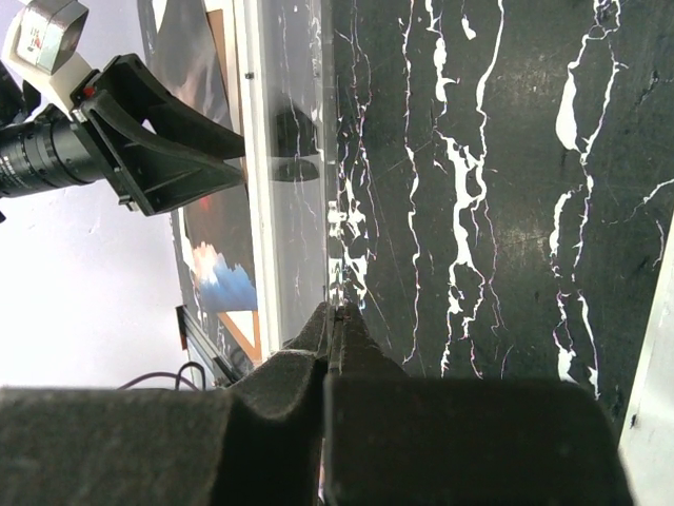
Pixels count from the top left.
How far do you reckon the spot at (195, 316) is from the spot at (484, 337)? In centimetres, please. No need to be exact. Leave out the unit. 68
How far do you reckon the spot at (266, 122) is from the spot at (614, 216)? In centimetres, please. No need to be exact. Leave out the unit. 27
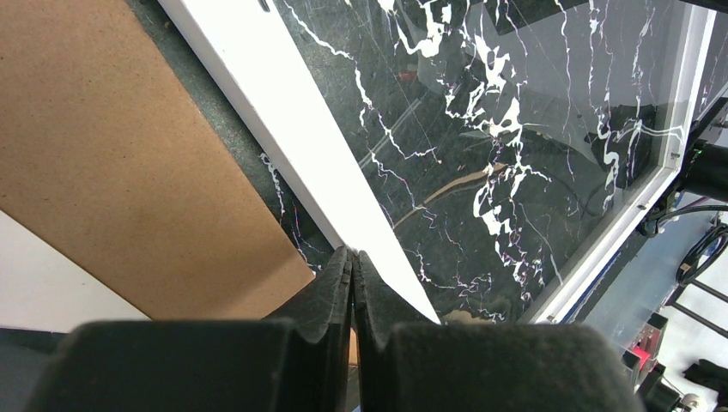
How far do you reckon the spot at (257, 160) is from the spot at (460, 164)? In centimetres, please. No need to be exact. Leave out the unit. 12
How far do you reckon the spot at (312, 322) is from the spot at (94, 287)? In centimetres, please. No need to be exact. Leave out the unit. 9
